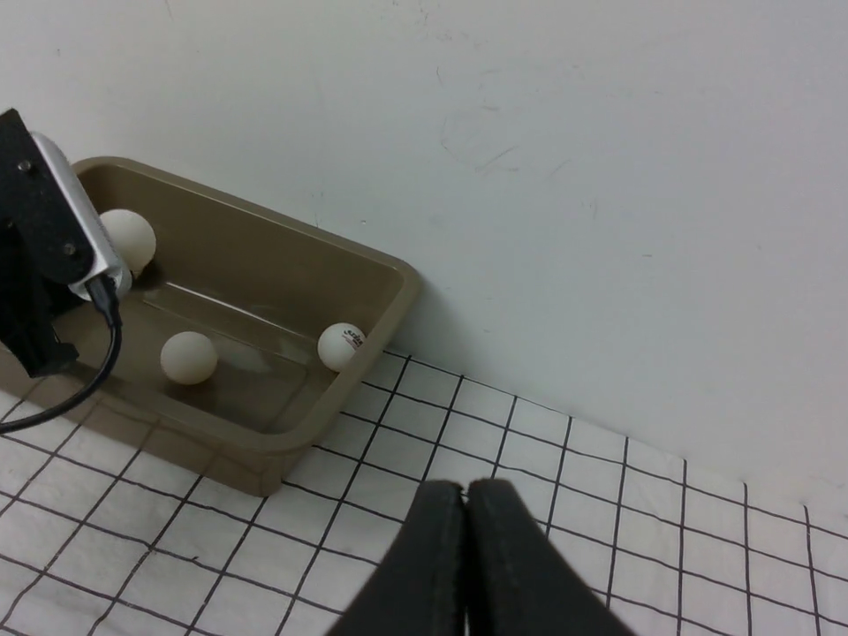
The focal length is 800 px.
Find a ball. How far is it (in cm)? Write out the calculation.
Pixel: (188, 356)
Edge pixels: (162, 367), (215, 349)
Size in pixels = √((215 − 162)² + (367 − 349)²) = 56 px
True size ≈ 4.0 cm
Depth = focal length × true size / size in pixels = 800 × 4.0 / 56 = 57.1 cm
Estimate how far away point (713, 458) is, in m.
0.645
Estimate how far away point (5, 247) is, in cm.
37.2
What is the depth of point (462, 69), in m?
0.519
